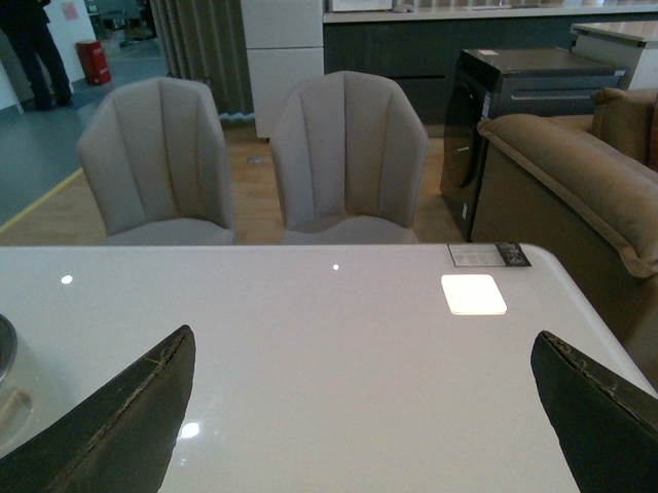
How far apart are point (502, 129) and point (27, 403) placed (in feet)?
5.649

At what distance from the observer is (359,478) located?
1.344 feet

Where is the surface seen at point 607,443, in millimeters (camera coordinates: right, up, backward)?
(53, -36, -77)

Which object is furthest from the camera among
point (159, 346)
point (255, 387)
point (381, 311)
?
point (381, 311)

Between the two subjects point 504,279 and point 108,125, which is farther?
point 108,125

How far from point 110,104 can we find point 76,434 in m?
1.400

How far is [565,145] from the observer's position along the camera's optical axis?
4.289ft

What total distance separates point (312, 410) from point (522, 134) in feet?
4.620

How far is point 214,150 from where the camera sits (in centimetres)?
125.2

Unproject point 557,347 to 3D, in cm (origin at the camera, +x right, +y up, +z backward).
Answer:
(5.1, -2.2, -9.1)

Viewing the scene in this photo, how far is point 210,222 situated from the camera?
1448 mm

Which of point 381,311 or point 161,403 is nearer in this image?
point 161,403

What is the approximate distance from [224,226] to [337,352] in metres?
0.958

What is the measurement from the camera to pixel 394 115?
118.4 centimetres

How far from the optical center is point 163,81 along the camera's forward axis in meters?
1.225

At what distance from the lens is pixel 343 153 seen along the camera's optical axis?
4.263 feet

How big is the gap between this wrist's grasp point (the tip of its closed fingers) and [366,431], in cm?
40.0

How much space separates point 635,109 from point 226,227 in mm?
1484

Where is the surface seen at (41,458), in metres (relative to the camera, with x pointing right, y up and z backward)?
(-0.043, -0.031, -0.061)

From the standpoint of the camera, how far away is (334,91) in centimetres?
120.2

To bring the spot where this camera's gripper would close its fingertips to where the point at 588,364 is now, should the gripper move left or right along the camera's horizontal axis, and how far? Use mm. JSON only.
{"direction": "right", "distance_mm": 46}

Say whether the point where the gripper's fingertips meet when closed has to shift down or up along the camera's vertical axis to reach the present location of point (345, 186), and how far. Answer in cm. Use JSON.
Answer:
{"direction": "up", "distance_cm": 24.0}

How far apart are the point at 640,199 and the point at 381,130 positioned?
68.9 centimetres

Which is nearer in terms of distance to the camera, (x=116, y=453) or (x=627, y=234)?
(x=116, y=453)

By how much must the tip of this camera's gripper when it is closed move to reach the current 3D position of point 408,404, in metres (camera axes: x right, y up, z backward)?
(0.087, -0.161, -0.388)

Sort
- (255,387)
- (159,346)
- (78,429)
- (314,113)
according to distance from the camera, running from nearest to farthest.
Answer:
(78,429)
(159,346)
(255,387)
(314,113)

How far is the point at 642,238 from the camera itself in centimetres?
94.3
